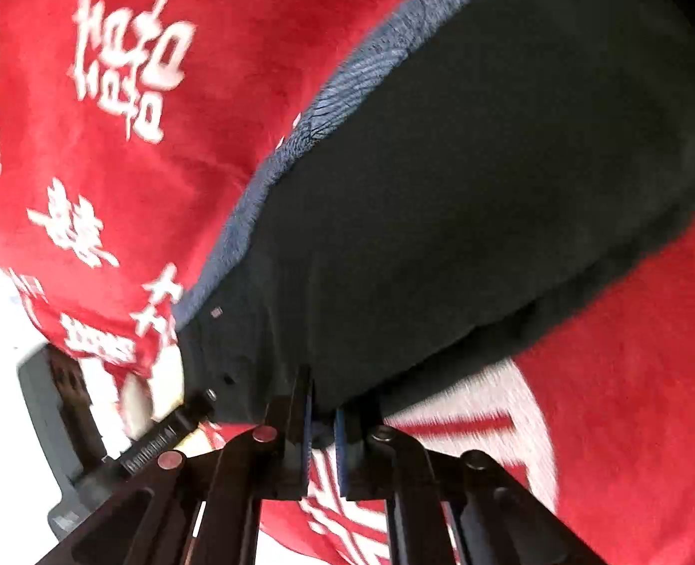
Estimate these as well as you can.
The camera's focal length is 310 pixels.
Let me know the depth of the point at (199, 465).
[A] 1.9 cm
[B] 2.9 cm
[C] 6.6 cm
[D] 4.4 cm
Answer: [C]
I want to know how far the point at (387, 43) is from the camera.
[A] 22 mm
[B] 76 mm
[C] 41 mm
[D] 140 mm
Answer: [D]
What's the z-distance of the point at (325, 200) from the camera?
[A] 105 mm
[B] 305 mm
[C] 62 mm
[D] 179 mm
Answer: [D]
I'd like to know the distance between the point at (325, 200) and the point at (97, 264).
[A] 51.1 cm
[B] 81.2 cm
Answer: [A]
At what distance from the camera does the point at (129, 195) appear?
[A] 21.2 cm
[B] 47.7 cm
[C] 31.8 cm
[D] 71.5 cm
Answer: [C]
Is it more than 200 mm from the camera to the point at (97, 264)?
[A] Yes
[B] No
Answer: [A]
